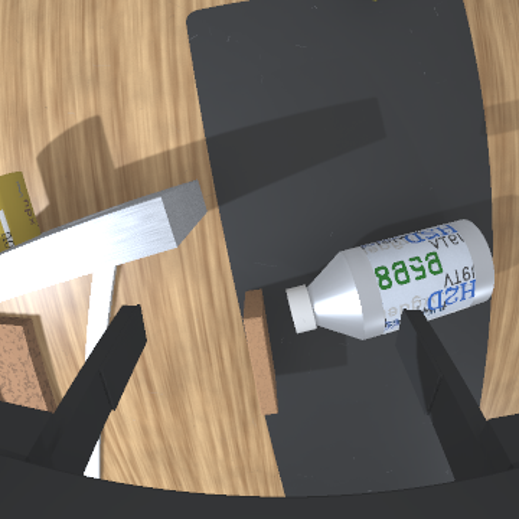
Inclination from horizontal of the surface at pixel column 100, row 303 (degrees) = 0
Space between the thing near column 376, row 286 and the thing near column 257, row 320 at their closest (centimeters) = 1.7
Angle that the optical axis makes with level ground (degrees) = 74
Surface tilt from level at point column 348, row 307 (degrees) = 35
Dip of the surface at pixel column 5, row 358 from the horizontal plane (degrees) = 0
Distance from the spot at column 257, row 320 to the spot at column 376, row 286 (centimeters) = 7.4
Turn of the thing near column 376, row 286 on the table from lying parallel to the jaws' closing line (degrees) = 15
